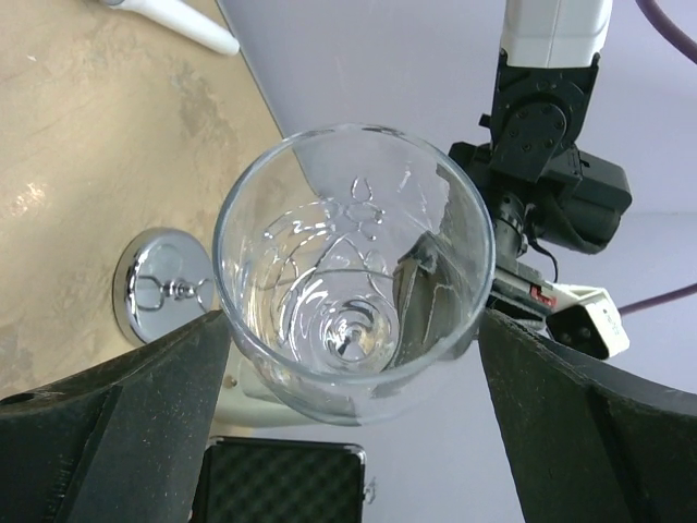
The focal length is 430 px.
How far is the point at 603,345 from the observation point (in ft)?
0.940

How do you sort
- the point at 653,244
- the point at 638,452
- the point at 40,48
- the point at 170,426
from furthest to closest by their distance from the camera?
1. the point at 653,244
2. the point at 40,48
3. the point at 170,426
4. the point at 638,452

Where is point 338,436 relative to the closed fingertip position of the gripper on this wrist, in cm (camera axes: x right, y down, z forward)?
(-3.0, 26.4, 56.7)

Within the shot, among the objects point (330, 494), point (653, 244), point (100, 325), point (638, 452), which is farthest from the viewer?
point (653, 244)

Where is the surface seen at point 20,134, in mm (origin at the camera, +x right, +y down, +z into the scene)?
(-286, -113, 359)

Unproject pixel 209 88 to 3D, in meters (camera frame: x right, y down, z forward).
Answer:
(-0.201, -0.245, 0.581)

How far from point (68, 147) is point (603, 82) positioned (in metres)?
0.687

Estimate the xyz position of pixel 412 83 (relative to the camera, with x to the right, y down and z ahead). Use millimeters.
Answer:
(90, -300, 694)

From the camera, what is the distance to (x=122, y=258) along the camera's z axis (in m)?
0.455

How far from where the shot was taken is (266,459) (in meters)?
0.544

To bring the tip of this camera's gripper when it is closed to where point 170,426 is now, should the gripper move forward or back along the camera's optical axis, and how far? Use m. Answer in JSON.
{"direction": "back", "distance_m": 0.047}

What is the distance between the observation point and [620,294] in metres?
0.744

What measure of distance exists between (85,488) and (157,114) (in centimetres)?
51.4

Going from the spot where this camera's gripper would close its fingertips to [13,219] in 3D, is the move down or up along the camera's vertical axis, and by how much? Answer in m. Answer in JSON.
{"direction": "up", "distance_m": 0.059}

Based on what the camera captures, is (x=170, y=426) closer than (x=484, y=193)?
Yes

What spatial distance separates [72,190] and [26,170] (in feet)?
0.139

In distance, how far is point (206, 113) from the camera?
1.896 feet

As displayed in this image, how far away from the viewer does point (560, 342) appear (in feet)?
1.009

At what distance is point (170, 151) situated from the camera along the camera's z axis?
52.0cm

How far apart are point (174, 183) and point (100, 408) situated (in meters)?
0.506

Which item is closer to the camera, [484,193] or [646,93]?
[484,193]

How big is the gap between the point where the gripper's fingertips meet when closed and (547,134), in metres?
0.203

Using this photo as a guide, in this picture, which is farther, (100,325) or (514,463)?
(100,325)

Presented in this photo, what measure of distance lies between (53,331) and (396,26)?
0.582 meters

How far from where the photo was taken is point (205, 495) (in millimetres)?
539

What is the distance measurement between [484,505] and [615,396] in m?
0.647

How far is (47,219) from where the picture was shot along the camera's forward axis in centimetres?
38.4
